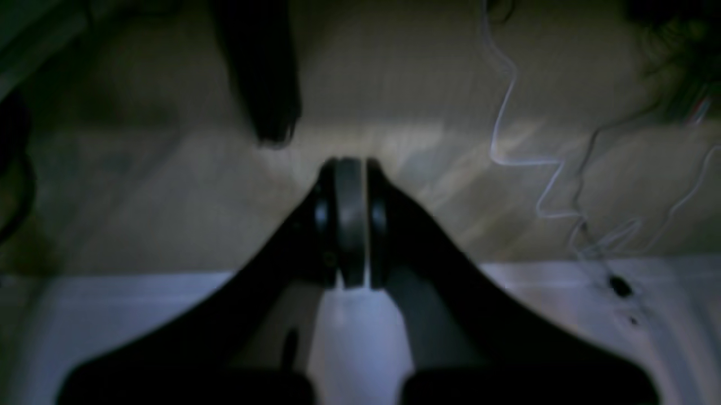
### Let me check the distance from pixel 161,56 to pixel 515,235. I need it in inches.
45.4

### Please estimate how far pixel 151,112 lies from pixel 121,123. I need it in inches.
3.3

### In this picture, how far from the camera is pixel 518,237? I need it in inches.
44.2

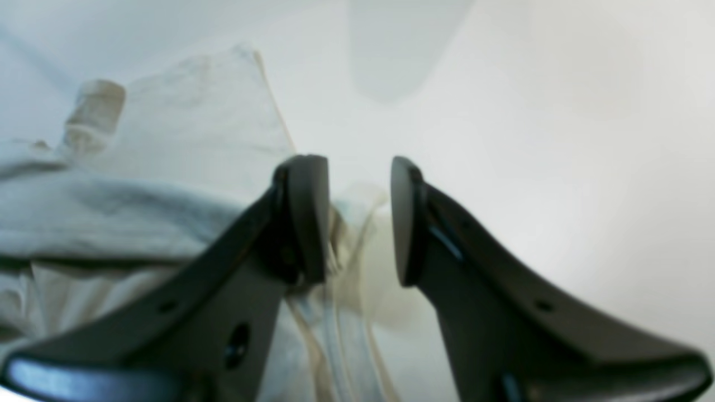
### Let me check the distance from pixel 424,88 to pixel 548,72. I need it in inches.
4.6

### Please estimate how far pixel 367,77 lies from pixel 635,300. I need it in inches.
10.3

### In this picture, how far from the camera is pixel 548,72? I need it in inches.
10.9

